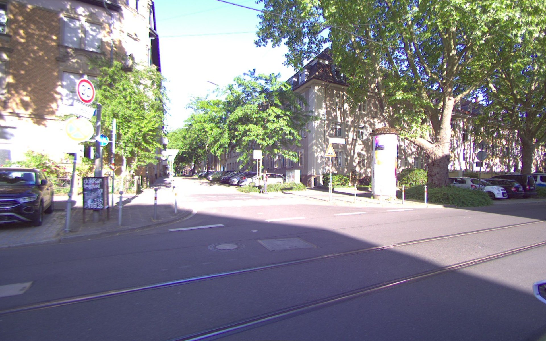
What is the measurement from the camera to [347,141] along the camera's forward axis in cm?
2975

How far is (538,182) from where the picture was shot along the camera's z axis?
25.6 metres

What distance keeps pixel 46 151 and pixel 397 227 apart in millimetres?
18335

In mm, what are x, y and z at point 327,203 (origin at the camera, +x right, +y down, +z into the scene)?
(2544, 1428, 13623)

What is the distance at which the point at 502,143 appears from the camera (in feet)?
160

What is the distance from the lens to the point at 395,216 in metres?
9.74

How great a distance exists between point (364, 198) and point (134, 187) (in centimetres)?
1328

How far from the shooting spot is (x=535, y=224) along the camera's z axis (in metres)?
8.82

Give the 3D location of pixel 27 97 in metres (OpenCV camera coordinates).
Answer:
(-14.72, -4.29, 16.67)

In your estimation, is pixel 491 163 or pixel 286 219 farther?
pixel 491 163

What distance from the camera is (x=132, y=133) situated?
51.7 ft

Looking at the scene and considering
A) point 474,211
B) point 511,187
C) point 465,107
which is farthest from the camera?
point 465,107

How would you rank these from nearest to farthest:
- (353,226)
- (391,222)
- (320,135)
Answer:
(353,226)
(391,222)
(320,135)

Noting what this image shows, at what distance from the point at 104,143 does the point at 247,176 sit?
40.5 ft

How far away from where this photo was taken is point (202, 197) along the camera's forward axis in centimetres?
1435

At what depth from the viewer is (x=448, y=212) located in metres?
11.3

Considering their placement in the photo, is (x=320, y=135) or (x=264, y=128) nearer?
(x=264, y=128)

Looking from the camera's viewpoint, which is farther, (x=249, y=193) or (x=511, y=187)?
(x=511, y=187)

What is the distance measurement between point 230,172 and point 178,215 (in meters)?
28.5

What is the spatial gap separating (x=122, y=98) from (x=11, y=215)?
10.9 m

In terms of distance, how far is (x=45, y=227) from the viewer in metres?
7.34

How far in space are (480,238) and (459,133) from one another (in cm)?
4161

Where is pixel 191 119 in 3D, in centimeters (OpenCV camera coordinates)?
(-1055, -650, 3544)
